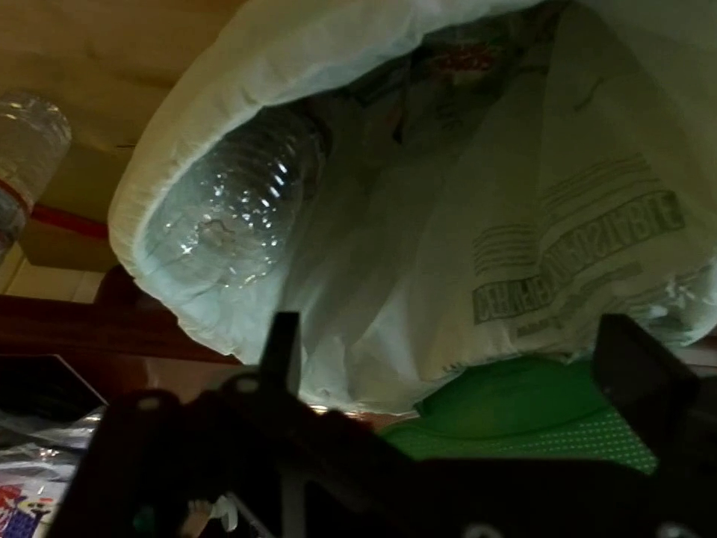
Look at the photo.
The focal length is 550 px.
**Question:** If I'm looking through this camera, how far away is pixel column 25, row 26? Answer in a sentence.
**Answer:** Judging by eye, pixel column 25, row 26 is 39.0 centimeters from the camera.

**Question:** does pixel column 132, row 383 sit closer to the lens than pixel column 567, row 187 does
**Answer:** Nope.

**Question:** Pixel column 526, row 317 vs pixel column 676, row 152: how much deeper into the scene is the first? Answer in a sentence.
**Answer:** The extra depth of pixel column 526, row 317 over pixel column 676, row 152 is 5.8 centimeters.

